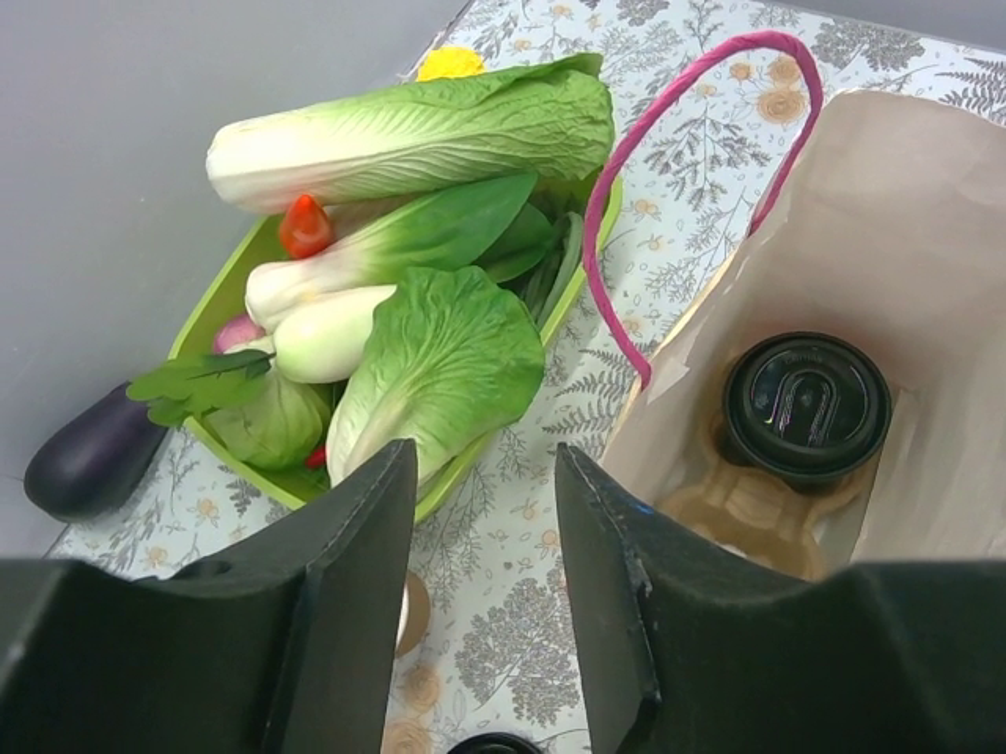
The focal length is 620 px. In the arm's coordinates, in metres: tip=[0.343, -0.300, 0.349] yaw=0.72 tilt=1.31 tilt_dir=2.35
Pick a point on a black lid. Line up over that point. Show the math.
Black lid: pixel (805, 396)
Where the gripper would land: (586, 591)
Gap right in the image ~ 0.138 m
Gap up in the image ~ 0.092 m
Image right, in the arm's axes = (cos(yaw), sin(yaw)) = (cos(0.72), sin(0.72)) = (0.752, 0.659)
Image up, in the arm's axes = (-sin(yaw), cos(yaw)) = (-0.659, 0.752)
Move = gap right * image right + gap up * image up = 0.138 * (0.752, 0.659) + 0.092 * (-0.659, 0.752) = (0.043, 0.160) m
Goal = tip + move = (0.343, -0.300) + (0.043, 0.160) = (0.386, -0.140) m
Length of the move = sqrt(0.043**2 + 0.160**2) = 0.166 m
Already lined up (within 0.02 m)? 0.166 >= 0.02, so no
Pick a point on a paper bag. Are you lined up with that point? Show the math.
Paper bag: pixel (874, 247)
Where the gripper would land: (586, 591)
Gap right in the image ~ 0.158 m
Gap up in the image ~ 0.132 m
Image right, in the arm's axes = (cos(yaw), sin(yaw)) = (cos(0.72), sin(0.72)) = (0.752, 0.659)
Image up, in the arm's axes = (-sin(yaw), cos(yaw)) = (-0.659, 0.752)
Move = gap right * image right + gap up * image up = 0.158 * (0.752, 0.659) + 0.132 * (-0.659, 0.752) = (0.032, 0.203) m
Goal = tip + move = (0.343, -0.300) + (0.032, 0.203) = (0.375, -0.097) m
Length of the move = sqrt(0.032**2 + 0.203**2) = 0.206 m
Lined up (within 0.02 m)? 0.206 >= 0.02, so no
